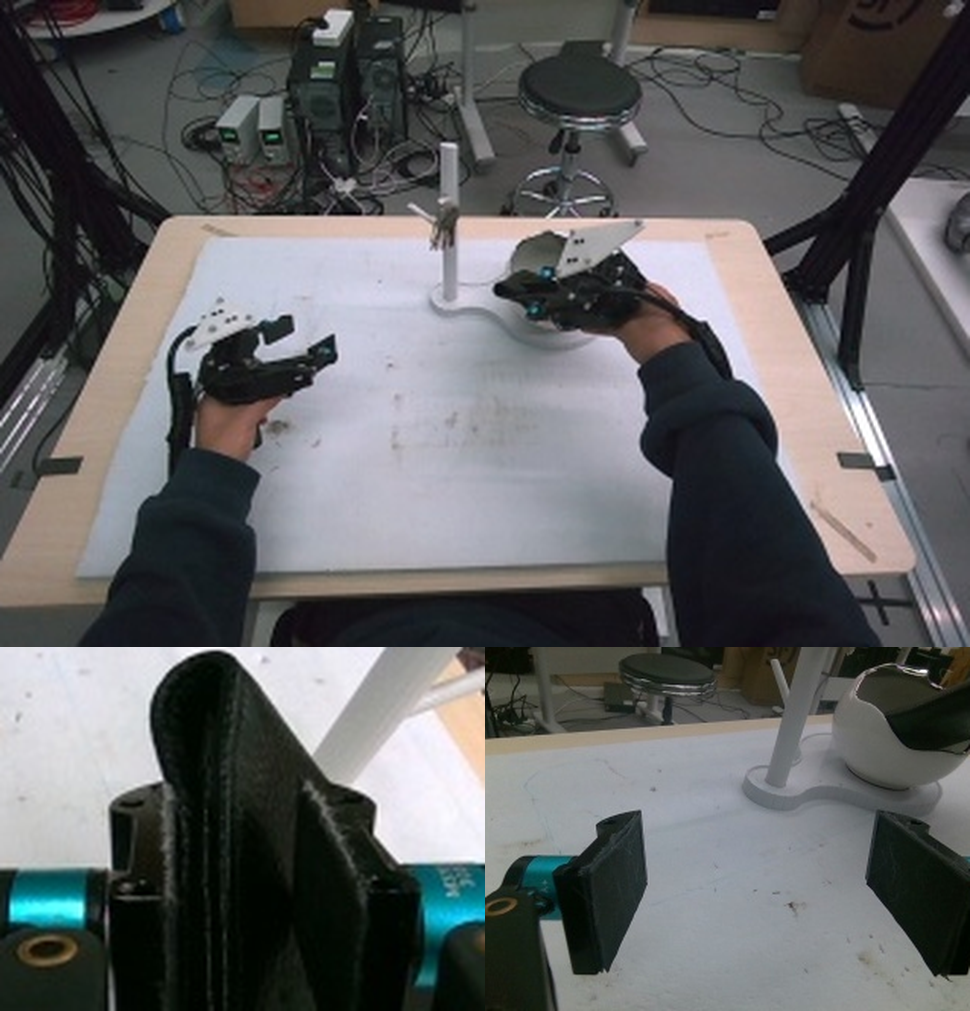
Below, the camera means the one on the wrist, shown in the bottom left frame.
<question>I'm trying to tell which is farther from the camera, point column 346, row 735 or the flat black strip near column 231, row 789.</question>
<answer>Point column 346, row 735</answer>
<question>What's the camera's distance to point column 361, row 894 in centimetres?</question>
<answer>8.5 centimetres</answer>
<question>What depth does the camera see point column 196, row 1006 at in centimetres?</question>
<answer>9.1 centimetres</answer>
<question>I want to know how far point column 84, row 993 is from the camera. Use centimetres.</question>
<answer>6.7 centimetres</answer>
